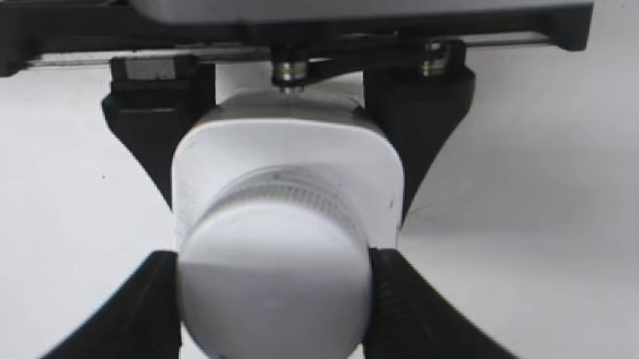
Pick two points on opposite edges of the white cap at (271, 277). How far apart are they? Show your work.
Physical size ≈ 3.5 cm
Opposite edges: (179, 277), (370, 277)
Size in the image = 370 - 179 = 191 px
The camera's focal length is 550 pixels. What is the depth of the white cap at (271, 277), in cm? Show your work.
Distance = focal length × physical size / size in the image = 550 × 3.5 / 191 = 10.1 cm
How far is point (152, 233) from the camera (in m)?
0.240
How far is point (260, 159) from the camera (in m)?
0.129
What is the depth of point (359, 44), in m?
0.140
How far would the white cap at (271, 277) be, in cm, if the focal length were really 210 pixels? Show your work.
Distance = focal length × physical size / size in the image = 210 × 3.5 / 191 = 3.8 cm
